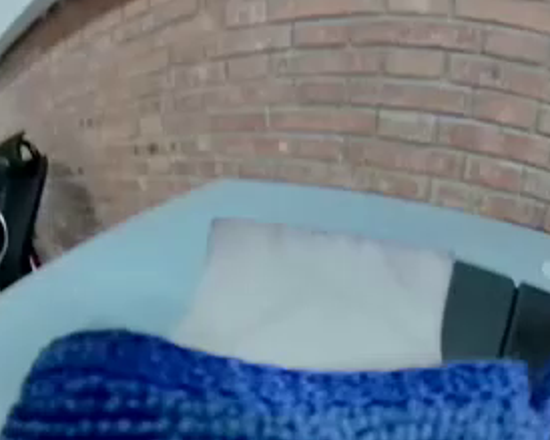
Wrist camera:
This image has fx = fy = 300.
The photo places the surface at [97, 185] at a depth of 119.4cm.
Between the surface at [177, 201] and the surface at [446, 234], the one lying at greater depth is the surface at [177, 201].
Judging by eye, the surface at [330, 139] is 68.5cm from the camera.
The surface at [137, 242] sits 50.4cm from the camera.
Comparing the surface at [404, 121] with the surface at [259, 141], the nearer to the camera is the surface at [404, 121].
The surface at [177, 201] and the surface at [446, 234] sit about 55.2cm from each other.
